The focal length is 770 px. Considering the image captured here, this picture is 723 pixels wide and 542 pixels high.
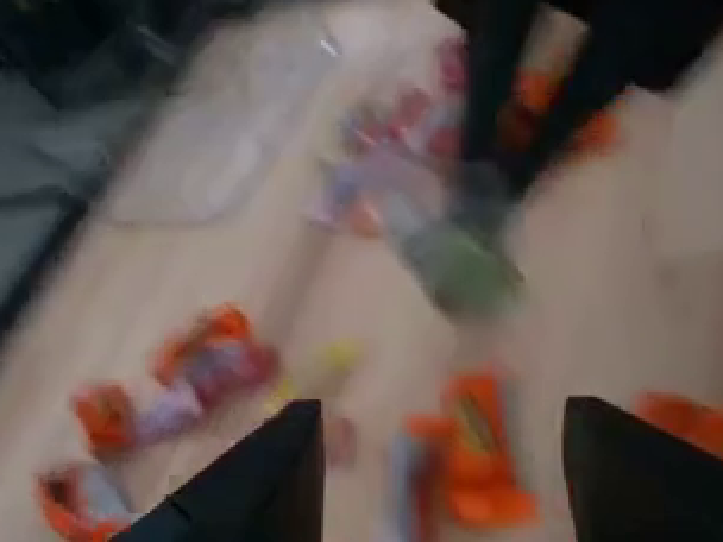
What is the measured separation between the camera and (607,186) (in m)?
0.431

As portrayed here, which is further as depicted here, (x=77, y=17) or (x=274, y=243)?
(x=77, y=17)

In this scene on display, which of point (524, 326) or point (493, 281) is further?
point (524, 326)

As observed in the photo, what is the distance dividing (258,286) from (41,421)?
175mm

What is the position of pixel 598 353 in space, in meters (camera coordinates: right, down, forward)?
(0.112, 0.039, 0.364)

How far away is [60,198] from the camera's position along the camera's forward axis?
264.8cm

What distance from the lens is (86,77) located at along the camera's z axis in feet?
9.937

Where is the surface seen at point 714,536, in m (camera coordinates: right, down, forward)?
(0.031, 0.023, 0.066)

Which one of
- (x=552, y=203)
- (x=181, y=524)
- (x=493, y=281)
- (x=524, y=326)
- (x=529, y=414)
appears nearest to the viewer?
(x=181, y=524)

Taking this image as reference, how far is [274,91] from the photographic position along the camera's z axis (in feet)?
2.230

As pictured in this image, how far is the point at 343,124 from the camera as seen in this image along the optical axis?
1.945 ft

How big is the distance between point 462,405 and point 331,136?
0.964 ft

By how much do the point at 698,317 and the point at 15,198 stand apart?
9.427 ft

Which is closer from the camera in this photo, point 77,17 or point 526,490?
point 526,490

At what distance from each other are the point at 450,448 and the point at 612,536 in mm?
263

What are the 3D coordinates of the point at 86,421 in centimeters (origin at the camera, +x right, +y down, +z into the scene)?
(-16.8, 9.2, 46.6)

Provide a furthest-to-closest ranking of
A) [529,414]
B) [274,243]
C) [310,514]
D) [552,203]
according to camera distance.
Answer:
[274,243]
[552,203]
[529,414]
[310,514]

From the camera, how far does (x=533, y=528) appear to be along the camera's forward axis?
32.0cm

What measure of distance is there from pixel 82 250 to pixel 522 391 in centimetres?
42.4

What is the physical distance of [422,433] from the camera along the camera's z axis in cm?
35.1

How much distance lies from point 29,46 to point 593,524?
3.288 meters

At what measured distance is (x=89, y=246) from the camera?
646 mm

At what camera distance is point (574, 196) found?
0.438 meters
